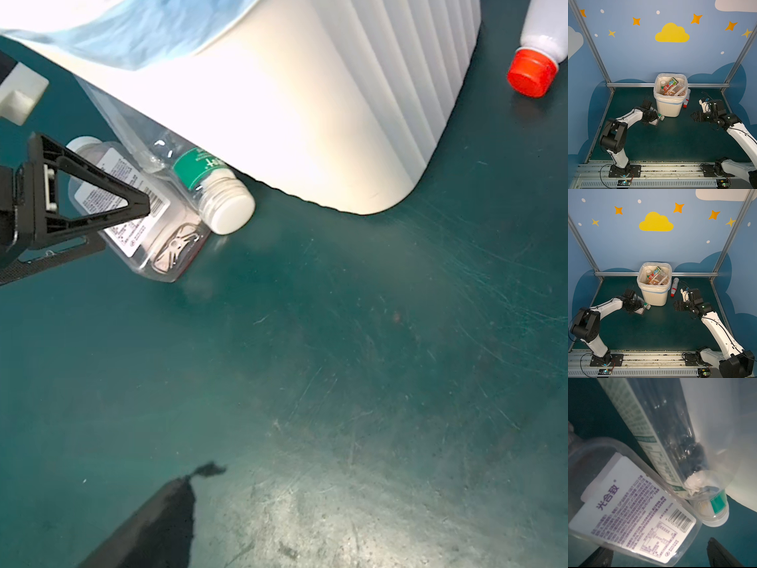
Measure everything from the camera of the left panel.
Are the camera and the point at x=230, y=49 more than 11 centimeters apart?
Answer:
yes
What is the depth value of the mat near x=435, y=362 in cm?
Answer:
29.0 centimeters
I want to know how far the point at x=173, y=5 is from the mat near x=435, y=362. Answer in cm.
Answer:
24.2 centimeters
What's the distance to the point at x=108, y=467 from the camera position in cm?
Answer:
41.7 centimeters
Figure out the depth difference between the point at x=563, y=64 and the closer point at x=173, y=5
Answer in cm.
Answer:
14.7 centimeters
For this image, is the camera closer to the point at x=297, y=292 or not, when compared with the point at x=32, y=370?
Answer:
yes
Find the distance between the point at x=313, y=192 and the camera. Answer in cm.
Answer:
29.2 centimeters
